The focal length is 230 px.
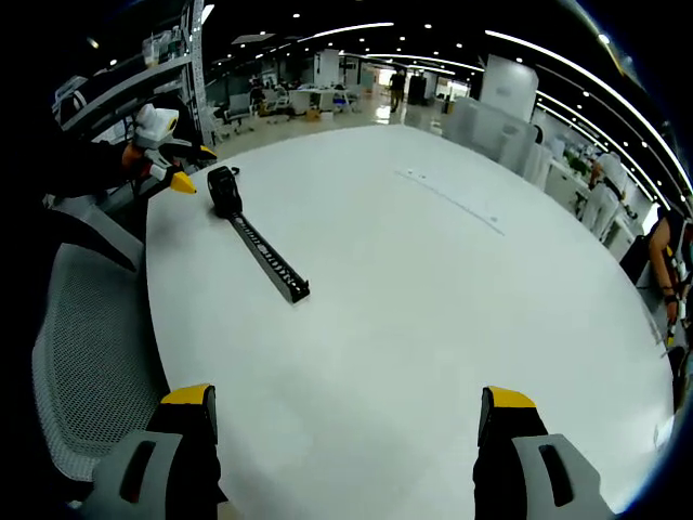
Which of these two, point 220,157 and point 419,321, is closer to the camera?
point 419,321

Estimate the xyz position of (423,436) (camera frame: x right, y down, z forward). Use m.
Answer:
(0.071, 0.152, 0.172)

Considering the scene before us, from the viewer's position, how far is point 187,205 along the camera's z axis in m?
0.406

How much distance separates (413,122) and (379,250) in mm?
4559

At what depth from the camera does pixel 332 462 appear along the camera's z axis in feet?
0.510

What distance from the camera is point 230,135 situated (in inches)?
120.61

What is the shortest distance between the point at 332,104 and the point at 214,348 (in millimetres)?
4883

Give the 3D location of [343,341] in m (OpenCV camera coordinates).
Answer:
(-0.006, 0.068, 0.234)

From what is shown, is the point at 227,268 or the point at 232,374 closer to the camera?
the point at 232,374

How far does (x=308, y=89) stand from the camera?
335.7 cm

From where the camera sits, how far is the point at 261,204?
1.275 feet

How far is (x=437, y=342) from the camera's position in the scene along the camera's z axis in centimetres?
23.6

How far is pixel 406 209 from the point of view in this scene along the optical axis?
0.394 m

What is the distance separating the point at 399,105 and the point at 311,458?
6135 mm

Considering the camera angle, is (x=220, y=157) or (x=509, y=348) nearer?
(x=509, y=348)

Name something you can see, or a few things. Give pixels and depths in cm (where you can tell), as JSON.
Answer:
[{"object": "grey mesh chair", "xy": [81, 359]}, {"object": "case", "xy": [225, 184], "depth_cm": 34.7}]

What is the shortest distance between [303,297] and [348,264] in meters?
0.075

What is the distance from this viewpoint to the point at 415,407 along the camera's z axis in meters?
0.191
